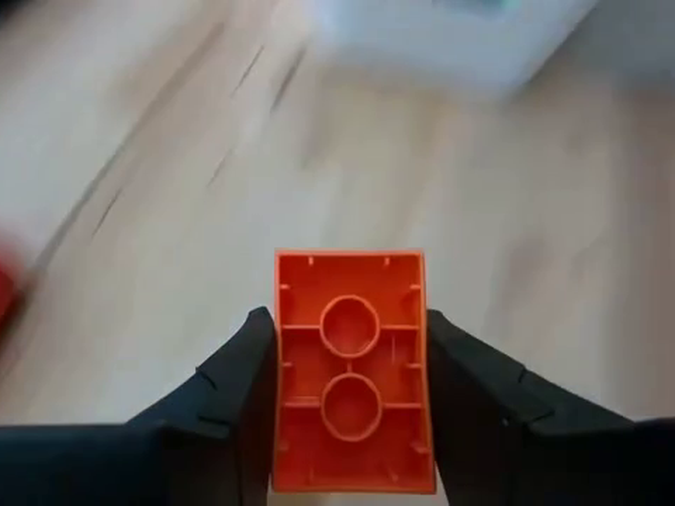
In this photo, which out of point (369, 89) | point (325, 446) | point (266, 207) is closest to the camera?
point (325, 446)

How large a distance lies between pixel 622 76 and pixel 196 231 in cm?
26.2

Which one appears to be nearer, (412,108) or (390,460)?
(390,460)

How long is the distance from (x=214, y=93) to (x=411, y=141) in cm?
9.6

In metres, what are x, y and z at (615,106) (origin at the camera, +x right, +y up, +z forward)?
(0.153, 0.081, 0.264)

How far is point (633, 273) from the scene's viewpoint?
0.680ft

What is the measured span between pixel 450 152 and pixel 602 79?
0.402ft

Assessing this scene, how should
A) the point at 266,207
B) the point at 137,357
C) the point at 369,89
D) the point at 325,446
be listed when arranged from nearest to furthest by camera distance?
the point at 325,446
the point at 137,357
the point at 266,207
the point at 369,89

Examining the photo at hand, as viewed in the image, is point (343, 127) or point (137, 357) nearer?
point (137, 357)

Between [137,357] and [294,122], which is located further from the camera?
[294,122]

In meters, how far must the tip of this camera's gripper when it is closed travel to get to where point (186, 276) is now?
0.081

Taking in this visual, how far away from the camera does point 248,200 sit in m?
0.187

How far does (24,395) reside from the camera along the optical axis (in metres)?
0.136

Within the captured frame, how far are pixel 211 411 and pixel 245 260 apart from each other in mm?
117

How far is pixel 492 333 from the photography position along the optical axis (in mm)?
179

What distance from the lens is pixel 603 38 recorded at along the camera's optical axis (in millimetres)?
266

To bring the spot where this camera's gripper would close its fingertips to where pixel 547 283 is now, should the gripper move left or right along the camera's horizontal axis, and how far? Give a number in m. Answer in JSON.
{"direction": "right", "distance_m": 0.086}

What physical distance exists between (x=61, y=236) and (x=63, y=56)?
0.100 metres

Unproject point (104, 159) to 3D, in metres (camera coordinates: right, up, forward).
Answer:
(-0.097, 0.039, 0.183)

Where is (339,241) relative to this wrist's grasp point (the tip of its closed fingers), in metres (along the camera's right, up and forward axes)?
(-0.001, 0.025, 0.076)

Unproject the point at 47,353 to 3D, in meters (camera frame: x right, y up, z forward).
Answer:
(-0.097, -0.033, 0.143)

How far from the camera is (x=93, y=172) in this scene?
0.179 m

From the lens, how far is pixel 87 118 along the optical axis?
0.628 ft

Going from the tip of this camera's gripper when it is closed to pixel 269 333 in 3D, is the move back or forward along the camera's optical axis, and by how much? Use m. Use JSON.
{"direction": "back", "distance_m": 0.021}

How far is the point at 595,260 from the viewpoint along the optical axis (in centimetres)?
20.7

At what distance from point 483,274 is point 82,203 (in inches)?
6.45

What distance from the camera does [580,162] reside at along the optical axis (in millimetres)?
236
